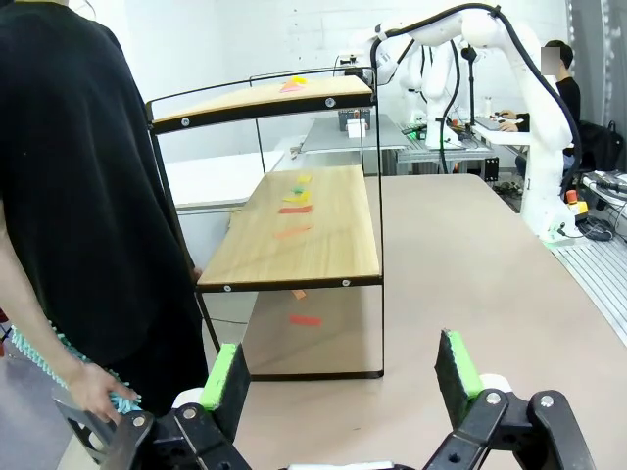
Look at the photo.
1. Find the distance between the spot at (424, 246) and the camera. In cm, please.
Its depth is about 71.7 centimeters.
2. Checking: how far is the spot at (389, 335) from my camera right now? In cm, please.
50.3 centimeters or so.
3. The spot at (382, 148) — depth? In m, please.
It's about 1.825 meters away.
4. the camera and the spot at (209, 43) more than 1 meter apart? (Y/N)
Y
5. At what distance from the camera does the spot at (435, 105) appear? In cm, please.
190.0 centimeters.
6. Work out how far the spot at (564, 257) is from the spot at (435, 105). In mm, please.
~1360 millimeters
